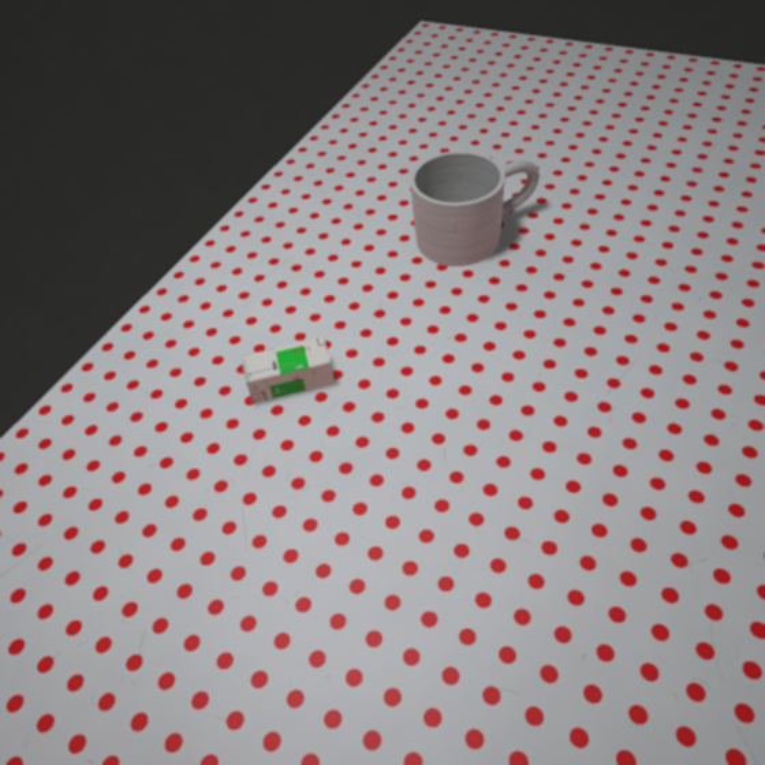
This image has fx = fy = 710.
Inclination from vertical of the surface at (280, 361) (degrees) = 90
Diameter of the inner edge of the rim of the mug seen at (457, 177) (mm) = 68
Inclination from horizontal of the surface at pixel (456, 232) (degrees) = 88
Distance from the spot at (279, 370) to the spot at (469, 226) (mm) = 191
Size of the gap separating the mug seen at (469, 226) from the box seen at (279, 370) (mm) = 132
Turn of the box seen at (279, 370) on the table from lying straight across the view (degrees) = 14
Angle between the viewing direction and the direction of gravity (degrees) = 41
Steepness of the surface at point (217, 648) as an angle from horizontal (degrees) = 0
